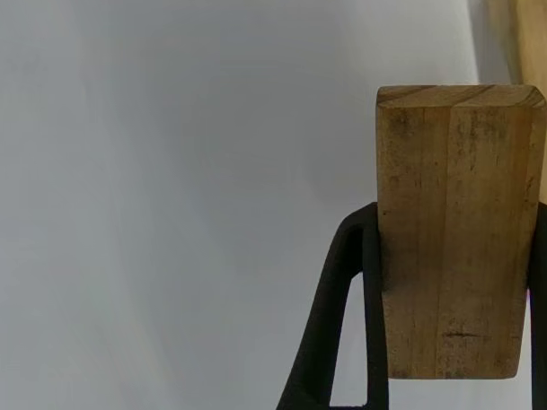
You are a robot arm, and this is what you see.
Is the point at <324, 22> in excess of 11 centimeters from the lens? True or false? -> True
The point at <9, 161> is how far from the camera? -> ~20.3 centimeters
Checking: how far is the point at <268, 350> from my camera right now? -> ~21.6 centimeters
From where this photo was taken, how far away is the point at <391, 282>? -> ~12.6 centimeters
